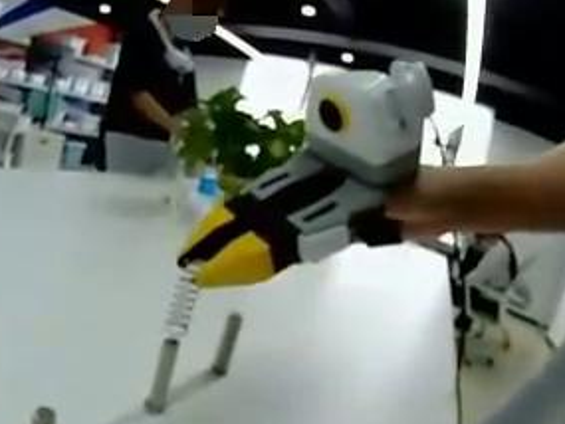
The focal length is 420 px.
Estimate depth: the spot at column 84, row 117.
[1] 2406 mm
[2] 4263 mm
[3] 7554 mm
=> [2]
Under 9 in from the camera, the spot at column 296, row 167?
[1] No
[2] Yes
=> [1]
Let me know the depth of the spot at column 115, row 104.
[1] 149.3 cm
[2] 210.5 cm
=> [1]
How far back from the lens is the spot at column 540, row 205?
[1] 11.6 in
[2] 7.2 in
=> [1]
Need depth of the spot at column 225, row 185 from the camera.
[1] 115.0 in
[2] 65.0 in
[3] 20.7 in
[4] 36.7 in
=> [4]
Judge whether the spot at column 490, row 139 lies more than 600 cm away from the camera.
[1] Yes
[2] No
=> [2]
